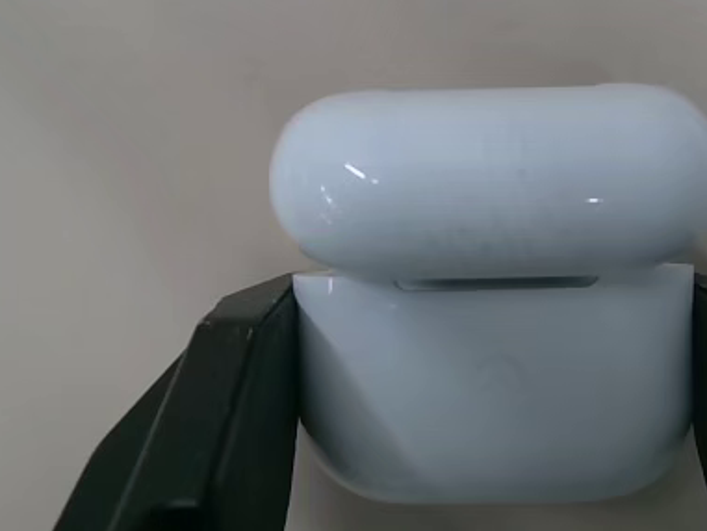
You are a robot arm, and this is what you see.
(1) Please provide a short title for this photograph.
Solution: Glossy Case Between Gripper Jaws
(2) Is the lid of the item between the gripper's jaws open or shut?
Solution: It appears to be open.
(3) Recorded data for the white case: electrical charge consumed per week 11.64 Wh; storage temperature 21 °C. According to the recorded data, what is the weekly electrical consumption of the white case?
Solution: The recorded weekly electrical consumption of the white case is 11.64 Wh.
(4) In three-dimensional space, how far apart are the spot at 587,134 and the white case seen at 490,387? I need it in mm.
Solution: 30
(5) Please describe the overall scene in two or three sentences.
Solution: A glossy white case with rounded edges, resembling an earbud charging case, is positioned between the dark jaws of a gripper. Its lid is raised, and small reflections of light appear on its surface. The background is a plain, light greyish-beige surface.
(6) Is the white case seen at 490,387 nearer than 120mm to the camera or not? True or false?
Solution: true
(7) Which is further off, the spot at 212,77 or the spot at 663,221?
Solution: spot at 212,77
